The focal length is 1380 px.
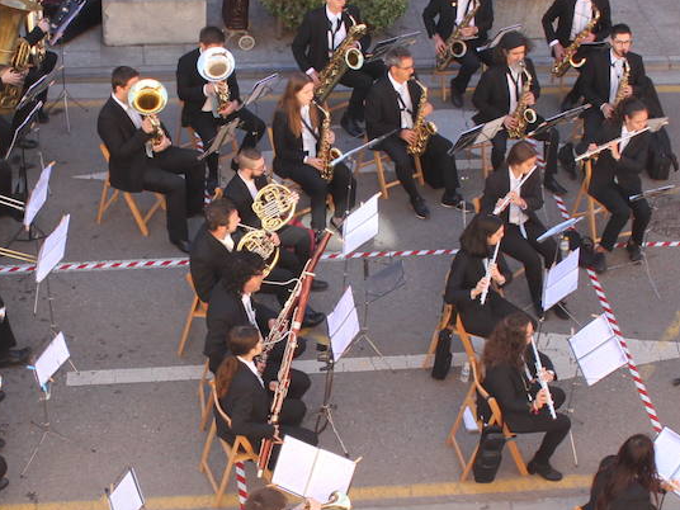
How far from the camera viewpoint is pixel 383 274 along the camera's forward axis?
10.5 metres

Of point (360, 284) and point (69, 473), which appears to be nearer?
point (69, 473)

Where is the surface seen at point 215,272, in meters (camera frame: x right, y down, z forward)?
(-0.92, 0.13, 10.13)

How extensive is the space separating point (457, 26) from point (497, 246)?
11.5 feet

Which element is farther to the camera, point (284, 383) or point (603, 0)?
point (603, 0)

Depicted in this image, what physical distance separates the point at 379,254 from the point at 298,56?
7.06 ft

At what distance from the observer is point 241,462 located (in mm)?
9837

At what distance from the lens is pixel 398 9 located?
45.7 ft

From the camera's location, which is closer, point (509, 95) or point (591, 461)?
point (591, 461)

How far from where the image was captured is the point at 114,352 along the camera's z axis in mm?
10895

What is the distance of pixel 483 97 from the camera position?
12378 mm

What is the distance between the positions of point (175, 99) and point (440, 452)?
5470 mm

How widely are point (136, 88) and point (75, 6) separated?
11.9 feet

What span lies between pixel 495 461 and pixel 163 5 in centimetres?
676

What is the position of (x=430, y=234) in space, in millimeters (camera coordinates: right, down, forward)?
(807, -182, 12483)

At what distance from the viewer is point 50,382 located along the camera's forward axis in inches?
414

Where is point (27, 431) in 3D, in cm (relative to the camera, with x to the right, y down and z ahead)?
(-233, 132, 1012)

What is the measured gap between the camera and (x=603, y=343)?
947 centimetres

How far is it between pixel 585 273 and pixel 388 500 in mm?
3327

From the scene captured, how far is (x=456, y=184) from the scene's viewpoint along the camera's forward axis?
12.8 m

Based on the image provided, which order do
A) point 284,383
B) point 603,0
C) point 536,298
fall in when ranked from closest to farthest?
point 284,383
point 536,298
point 603,0

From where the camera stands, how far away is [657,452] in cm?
902

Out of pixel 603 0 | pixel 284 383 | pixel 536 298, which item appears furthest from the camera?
pixel 603 0
